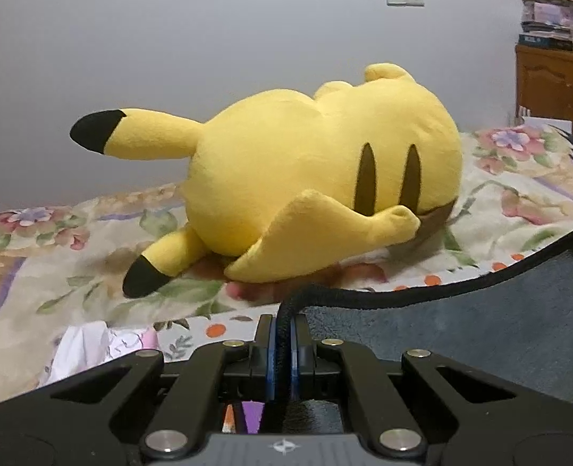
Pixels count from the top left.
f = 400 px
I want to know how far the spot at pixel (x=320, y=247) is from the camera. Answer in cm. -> 42.0 cm
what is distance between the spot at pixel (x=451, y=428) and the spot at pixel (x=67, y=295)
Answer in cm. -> 55.3 cm
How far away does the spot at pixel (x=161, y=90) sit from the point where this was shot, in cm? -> 136.6 cm
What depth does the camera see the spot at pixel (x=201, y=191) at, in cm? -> 45.9 cm
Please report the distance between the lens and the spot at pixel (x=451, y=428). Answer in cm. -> 6.5 cm
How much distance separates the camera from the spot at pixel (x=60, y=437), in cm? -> 5.5 cm
